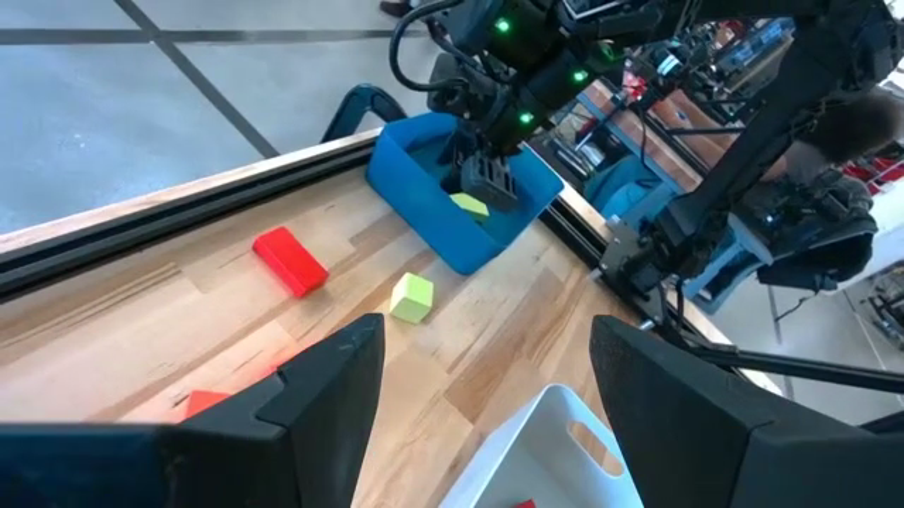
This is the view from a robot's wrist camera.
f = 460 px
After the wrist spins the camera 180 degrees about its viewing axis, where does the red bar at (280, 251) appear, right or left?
right
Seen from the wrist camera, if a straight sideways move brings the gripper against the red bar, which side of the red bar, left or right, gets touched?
right
